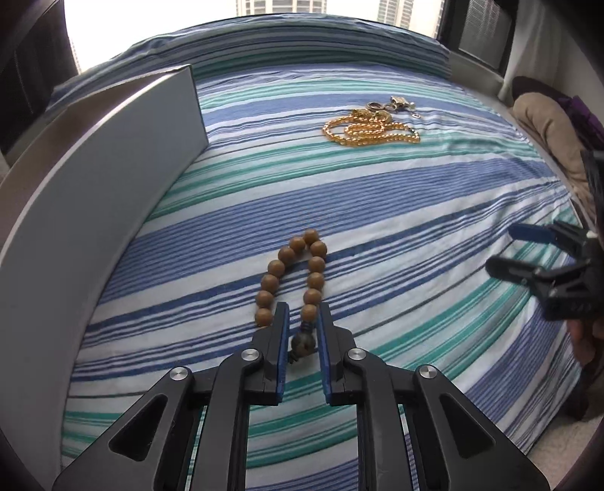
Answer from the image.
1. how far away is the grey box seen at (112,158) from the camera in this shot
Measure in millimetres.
115 millimetres
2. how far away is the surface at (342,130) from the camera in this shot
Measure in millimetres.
245 millimetres
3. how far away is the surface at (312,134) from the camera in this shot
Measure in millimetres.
238 millimetres
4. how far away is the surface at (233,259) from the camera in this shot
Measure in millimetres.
157 millimetres
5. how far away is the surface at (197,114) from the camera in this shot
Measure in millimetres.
186 millimetres
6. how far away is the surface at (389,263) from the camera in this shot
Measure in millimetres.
159 millimetres
